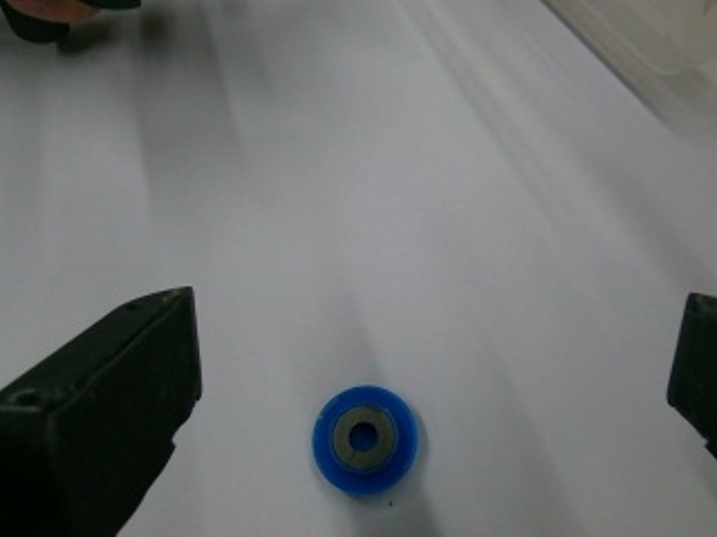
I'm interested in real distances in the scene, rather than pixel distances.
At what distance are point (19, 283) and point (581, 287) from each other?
209mm

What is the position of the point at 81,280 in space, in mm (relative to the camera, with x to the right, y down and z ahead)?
(-105, 5, 191)

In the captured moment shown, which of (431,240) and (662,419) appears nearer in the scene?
(662,419)

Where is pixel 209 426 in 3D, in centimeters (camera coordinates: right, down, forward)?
(-4.6, 4.9, 15.4)

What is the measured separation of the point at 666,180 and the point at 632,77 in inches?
2.25

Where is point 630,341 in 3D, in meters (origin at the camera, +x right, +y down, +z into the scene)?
(0.084, 0.023, 0.146)

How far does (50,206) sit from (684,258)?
248 millimetres

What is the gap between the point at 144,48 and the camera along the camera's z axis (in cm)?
26.5

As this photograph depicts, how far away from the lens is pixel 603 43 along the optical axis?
0.214 meters

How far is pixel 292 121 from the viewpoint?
0.717 feet

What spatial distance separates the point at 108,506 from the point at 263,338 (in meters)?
0.101

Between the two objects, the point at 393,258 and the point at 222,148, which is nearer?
the point at 393,258

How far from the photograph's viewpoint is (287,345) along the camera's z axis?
164mm

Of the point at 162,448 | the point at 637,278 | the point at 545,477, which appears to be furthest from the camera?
the point at 637,278

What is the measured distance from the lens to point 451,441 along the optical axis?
140 millimetres

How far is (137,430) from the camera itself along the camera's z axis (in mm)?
72

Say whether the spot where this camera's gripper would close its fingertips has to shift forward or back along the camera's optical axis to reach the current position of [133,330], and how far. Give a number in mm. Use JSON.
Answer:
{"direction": "back", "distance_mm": 37}

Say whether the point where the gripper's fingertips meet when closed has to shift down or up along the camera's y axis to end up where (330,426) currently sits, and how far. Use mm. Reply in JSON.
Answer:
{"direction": "down", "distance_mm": 39}

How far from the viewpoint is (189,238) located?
7.63 inches

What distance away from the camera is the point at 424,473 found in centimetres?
13.7

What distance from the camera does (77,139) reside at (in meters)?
0.234

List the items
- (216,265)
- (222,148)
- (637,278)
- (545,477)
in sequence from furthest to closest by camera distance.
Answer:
1. (222,148)
2. (216,265)
3. (637,278)
4. (545,477)

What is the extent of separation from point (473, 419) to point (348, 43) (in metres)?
0.189

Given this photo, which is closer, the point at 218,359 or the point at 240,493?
the point at 240,493

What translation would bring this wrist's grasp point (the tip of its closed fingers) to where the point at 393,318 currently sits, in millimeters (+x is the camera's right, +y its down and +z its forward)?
(-3, 10, 51)

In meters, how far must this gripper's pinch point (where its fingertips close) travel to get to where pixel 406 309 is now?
0.052
